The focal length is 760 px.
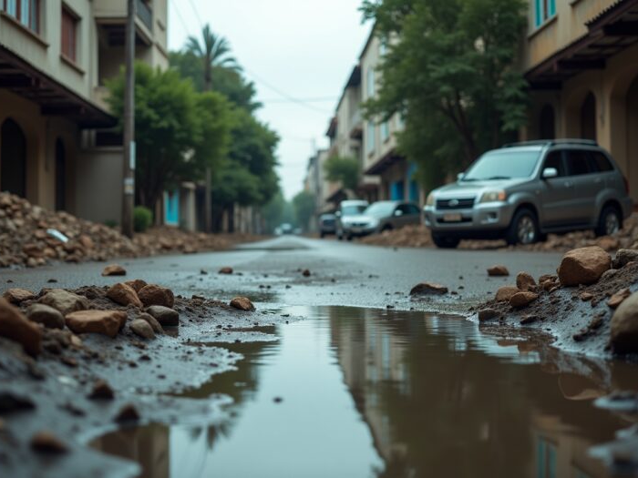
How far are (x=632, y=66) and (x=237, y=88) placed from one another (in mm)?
40375

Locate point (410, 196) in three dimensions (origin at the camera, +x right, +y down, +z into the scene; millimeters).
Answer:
(4660, -2180, 38659)

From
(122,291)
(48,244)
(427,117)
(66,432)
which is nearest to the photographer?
(66,432)

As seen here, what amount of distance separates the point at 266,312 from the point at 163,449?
3.08 m

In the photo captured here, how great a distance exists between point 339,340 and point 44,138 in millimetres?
18645

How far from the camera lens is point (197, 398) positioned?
7.70 feet

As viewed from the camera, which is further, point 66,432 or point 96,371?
point 96,371

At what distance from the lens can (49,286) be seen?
6.42 metres

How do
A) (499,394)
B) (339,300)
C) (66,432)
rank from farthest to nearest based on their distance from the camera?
1. (339,300)
2. (499,394)
3. (66,432)

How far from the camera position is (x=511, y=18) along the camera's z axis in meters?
21.3

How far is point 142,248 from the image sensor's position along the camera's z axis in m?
16.6

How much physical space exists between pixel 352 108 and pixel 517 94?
39.9 m

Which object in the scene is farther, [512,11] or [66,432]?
[512,11]

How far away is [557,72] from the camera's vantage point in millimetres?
18955

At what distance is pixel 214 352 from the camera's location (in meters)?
3.23

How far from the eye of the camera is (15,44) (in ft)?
56.2

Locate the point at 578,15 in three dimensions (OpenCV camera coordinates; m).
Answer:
(6.14, -5.31, 18.04)

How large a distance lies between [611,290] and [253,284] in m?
4.28

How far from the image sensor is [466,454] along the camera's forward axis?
1.79 metres

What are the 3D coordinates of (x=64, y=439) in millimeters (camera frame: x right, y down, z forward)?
(-584, 459, 1730)

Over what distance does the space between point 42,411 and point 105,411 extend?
25 centimetres

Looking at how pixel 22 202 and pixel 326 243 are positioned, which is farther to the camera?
pixel 326 243

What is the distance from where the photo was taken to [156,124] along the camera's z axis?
22344 mm
